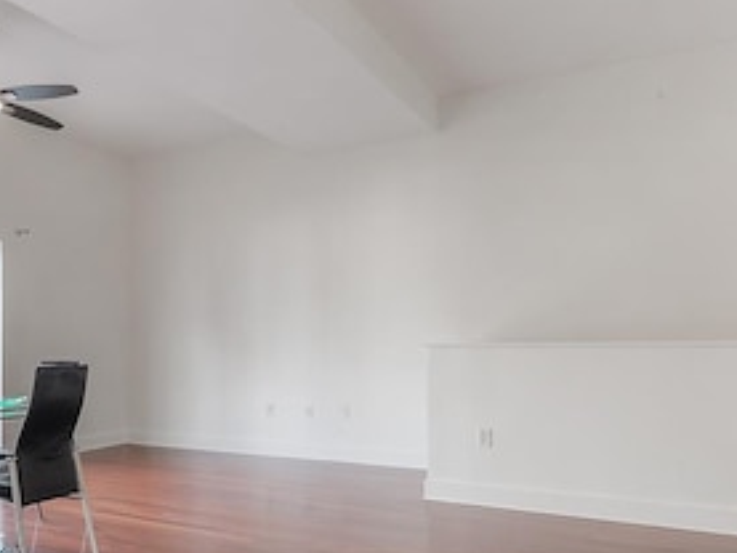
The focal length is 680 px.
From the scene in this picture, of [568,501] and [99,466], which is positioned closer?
[568,501]

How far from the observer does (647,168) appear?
563 centimetres

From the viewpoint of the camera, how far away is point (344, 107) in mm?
5388

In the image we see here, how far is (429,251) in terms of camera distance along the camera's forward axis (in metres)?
6.13

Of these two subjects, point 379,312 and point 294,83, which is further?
point 379,312

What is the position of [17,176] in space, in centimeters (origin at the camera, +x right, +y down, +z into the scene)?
(-323, -92, 593)

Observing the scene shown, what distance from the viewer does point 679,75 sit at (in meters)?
5.62

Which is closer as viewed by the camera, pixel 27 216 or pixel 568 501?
pixel 568 501

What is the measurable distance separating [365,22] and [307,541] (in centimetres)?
323

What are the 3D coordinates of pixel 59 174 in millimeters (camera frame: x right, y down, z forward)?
(-3045, -1000, 6438)

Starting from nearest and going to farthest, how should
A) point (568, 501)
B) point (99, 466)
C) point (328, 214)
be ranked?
point (568, 501) → point (99, 466) → point (328, 214)

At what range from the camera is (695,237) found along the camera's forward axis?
17.9 ft

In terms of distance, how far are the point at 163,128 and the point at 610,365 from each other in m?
4.43

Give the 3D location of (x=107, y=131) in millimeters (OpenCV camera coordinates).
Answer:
(-2552, -1379, 6497)

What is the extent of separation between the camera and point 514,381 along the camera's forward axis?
4758mm

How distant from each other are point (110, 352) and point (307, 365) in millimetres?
2219

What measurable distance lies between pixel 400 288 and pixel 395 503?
217 centimetres

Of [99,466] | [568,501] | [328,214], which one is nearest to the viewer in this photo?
[568,501]

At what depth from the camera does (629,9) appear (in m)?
4.90

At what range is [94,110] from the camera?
5.90 m

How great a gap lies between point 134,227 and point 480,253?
3750 millimetres

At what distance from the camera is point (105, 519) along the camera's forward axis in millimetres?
3713

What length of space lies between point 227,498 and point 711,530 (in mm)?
2893
